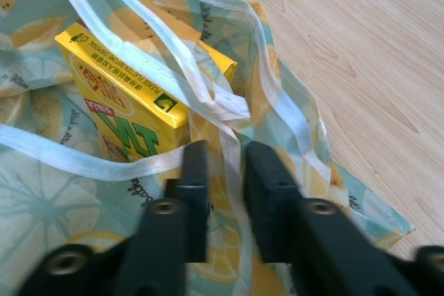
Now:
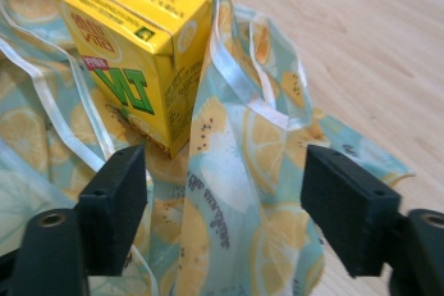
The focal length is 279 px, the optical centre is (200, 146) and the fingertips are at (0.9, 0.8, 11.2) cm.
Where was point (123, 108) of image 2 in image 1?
[124, 148]
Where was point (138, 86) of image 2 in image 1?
[148, 141]
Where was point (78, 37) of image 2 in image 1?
[83, 84]
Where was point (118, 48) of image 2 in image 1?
[131, 107]
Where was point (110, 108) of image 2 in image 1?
[108, 143]
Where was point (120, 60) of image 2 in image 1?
[131, 116]
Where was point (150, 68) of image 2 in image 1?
[167, 135]
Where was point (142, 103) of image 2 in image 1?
[149, 153]
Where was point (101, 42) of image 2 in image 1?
[111, 96]
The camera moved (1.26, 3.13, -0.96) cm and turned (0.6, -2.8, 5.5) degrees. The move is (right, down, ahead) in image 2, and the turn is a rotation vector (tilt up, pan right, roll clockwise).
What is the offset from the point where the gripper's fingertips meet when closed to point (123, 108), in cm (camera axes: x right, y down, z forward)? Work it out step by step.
Match in image 1: (124, 148)
Lens distortion: small
Without the rotation = (124, 148) rotated by (-0.6, 2.8, -5.5) degrees = (139, 157)
Disparity in y = 157 - 108 = 49 px
Pixels from centre = 157 - 146 = 11 px
Depth = (focal length * move down - pixels from centre * move ahead) / disparity = (279 * 3.13 - 11 * (-0.96)) / 49 = (873.27 - (-10.56)) / 49 = 883.83 / 49 = 18.0 cm
Right of the camera = (x - centre x) * depth / focal length = (123 - 200) * 18.0 / 279 = -5.0 cm
Down from the camera = (y - centre y) * depth / focal length = (108 - 146) * 18.0 / 279 = -2.5 cm
Offset = (right, down, depth) - fingertips = (-5.0, -2.5, 18.0) - (0.9, 0.8, 11.2) = (-5.9, -3.3, 6.8) cm
Would closing now pinch that exact spot? no
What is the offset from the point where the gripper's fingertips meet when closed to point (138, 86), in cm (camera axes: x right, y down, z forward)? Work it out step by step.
Match in image 1: (148, 141)
Lens distortion: small
Without the rotation = (148, 141) rotated by (-0.6, 2.8, -5.5) degrees = (162, 148)
Disparity in y = 148 - 86 = 62 px
Pixels from centre = 148 - 146 = 2 px
Depth = (focal length * move down - pixels from centre * move ahead) / disparity = (279 * 3.13 - 2 * (-0.96)) / 62 = (873.27 - (-1.92)) / 62 = 875.19 / 62 = 14.1 cm
Right of the camera = (x - centre x) * depth / focal length = (138 - 200) * 14.1 / 279 = -3.1 cm
Down from the camera = (y - centre y) * depth / focal length = (86 - 146) * 14.1 / 279 = -3.0 cm
Offset = (right, down, depth) - fingertips = (-3.1, -3.0, 14.1) - (0.9, 0.8, 11.2) = (-4.0, -3.8, 2.9) cm
Would closing now pinch that exact spot? no
